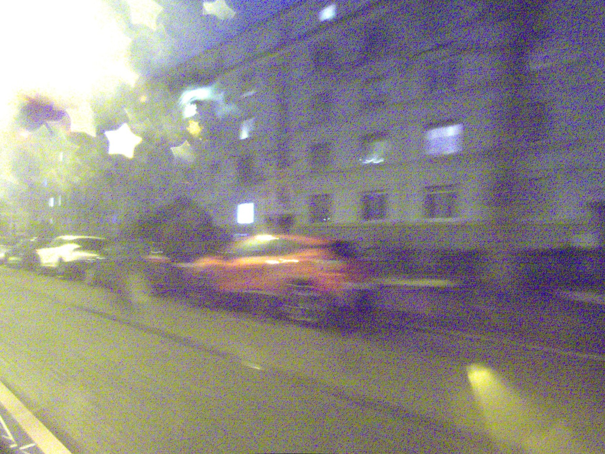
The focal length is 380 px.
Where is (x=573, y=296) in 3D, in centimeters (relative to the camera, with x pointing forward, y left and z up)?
(860, -608, -151)

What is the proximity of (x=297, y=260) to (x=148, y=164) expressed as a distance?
34250mm

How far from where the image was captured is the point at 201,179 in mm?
30138

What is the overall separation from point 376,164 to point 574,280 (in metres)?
12.4

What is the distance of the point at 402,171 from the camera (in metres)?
19.2

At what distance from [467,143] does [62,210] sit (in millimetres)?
51590

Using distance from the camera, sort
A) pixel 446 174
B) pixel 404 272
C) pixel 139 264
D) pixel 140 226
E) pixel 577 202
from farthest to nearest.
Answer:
pixel 140 226, pixel 446 174, pixel 577 202, pixel 404 272, pixel 139 264

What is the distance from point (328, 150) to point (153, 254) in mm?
14852

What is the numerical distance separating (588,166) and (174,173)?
28.7 metres

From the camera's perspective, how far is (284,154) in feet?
82.5

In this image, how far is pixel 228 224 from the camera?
1096 inches

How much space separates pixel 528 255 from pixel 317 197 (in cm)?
1449

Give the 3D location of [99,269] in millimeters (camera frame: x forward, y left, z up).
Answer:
(10892, 5931, -1189)

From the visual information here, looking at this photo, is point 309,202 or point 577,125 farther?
point 309,202

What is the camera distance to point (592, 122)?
47.4 feet

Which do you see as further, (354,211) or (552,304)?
(354,211)

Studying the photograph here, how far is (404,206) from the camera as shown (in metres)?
18.9

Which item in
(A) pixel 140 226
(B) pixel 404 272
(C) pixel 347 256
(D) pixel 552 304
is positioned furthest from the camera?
(A) pixel 140 226

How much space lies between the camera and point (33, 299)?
851 centimetres

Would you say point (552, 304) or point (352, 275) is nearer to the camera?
point (352, 275)

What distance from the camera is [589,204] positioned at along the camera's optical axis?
14.4 metres

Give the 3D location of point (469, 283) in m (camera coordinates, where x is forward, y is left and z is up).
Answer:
(9.76, -4.29, -1.41)

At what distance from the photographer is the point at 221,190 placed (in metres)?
28.4
